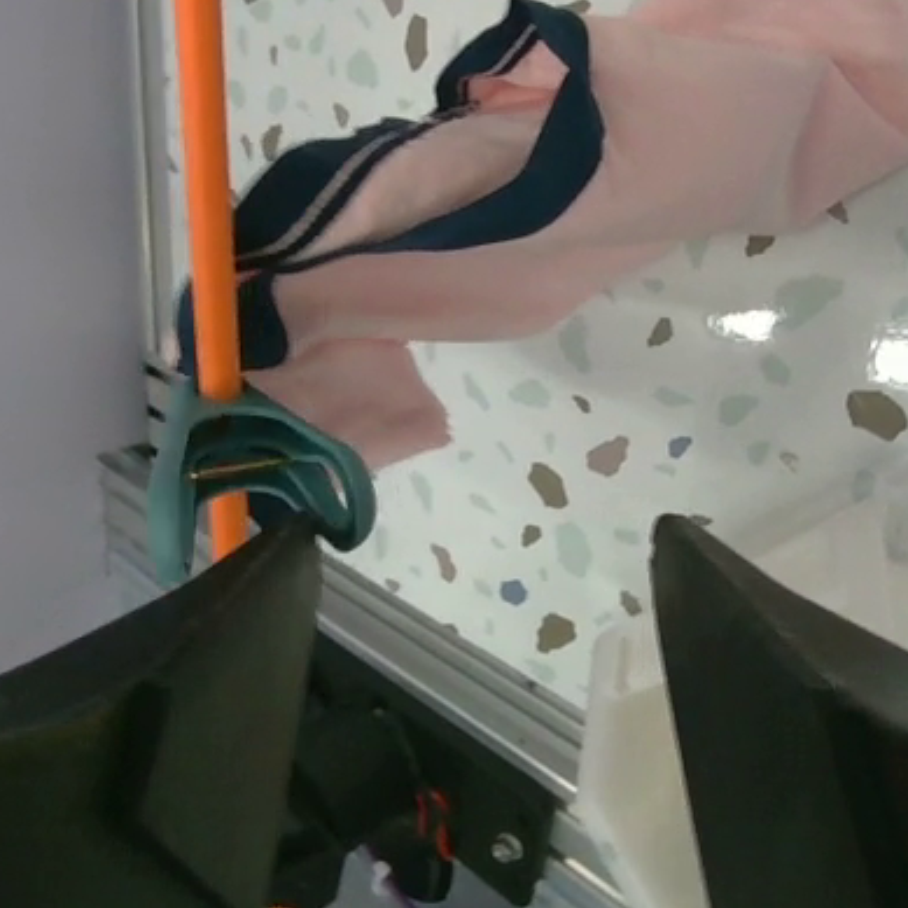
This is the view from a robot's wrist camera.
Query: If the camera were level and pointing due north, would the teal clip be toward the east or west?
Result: west
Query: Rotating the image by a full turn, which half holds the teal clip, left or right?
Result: left
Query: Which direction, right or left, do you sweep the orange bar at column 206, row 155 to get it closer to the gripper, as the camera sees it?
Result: right
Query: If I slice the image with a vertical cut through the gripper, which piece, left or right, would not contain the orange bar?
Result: right
